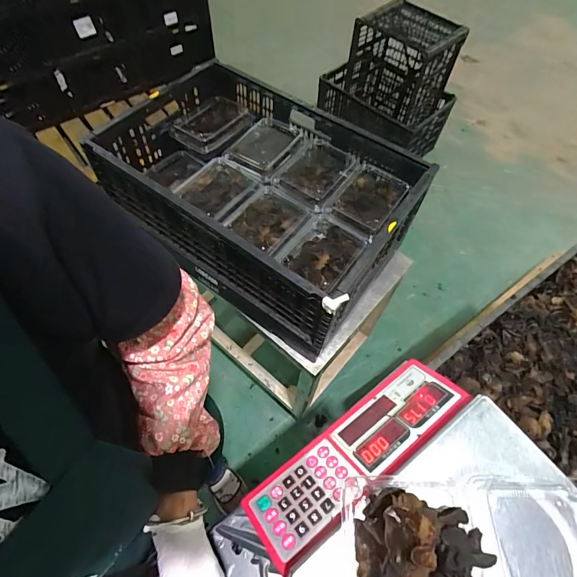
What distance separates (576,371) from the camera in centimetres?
68.1

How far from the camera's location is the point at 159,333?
1.220 feet

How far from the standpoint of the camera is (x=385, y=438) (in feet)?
1.509

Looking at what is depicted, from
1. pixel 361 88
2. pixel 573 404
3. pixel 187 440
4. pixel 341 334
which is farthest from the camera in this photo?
pixel 361 88

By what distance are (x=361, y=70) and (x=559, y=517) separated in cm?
201.1

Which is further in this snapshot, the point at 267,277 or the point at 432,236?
the point at 432,236

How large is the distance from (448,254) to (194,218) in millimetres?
1287

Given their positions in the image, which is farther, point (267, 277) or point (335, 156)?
point (335, 156)

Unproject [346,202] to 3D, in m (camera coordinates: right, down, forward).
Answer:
(0.119, -0.176, 0.762)

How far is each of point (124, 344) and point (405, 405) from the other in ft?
1.145

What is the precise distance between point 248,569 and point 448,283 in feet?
4.564

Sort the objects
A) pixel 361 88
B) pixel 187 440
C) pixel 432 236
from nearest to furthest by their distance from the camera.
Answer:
pixel 187 440
pixel 432 236
pixel 361 88

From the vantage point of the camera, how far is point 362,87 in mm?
1979

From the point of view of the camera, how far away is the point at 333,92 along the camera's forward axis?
6.352ft

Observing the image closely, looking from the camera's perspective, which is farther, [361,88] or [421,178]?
[361,88]

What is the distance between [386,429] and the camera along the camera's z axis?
46.8 centimetres

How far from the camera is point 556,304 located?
762 millimetres

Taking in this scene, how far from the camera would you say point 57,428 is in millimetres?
216

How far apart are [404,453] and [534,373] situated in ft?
1.299

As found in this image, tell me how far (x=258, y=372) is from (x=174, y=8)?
6.134ft

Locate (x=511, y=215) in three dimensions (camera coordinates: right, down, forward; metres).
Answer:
(1.015, -0.330, 1.703)

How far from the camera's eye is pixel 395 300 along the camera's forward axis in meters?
1.503

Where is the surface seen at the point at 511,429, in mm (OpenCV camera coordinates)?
(253, 161, 426)
